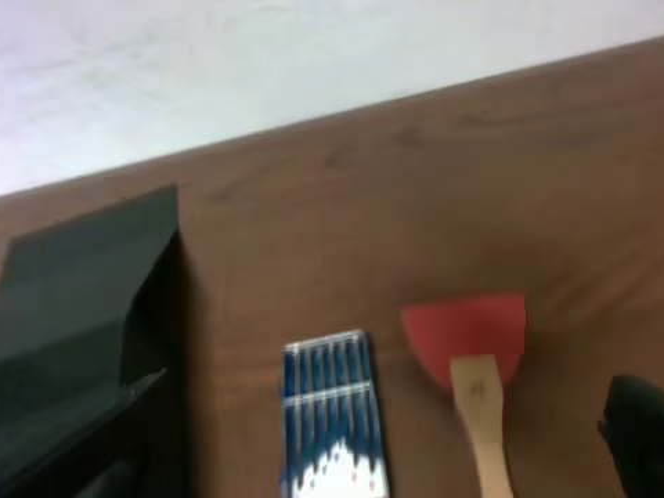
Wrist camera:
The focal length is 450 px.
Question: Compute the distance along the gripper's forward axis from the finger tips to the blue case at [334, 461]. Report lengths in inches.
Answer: 5.9 in.

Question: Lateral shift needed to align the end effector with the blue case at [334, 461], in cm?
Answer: Left 3.8 cm.

